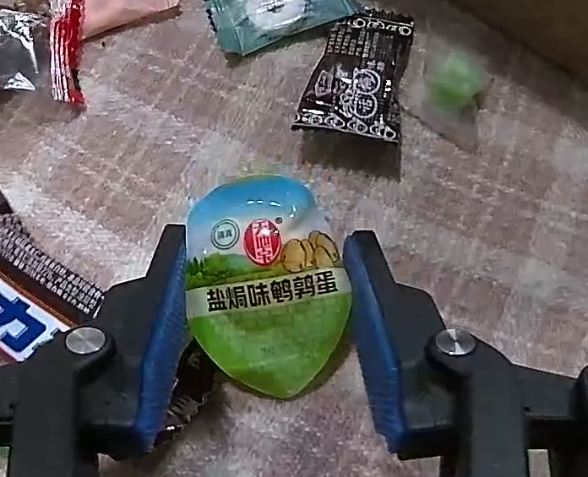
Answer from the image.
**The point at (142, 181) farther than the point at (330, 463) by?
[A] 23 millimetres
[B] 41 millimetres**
A

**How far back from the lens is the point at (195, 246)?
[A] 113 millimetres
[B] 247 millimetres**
A

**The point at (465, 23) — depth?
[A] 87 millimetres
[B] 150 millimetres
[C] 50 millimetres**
B

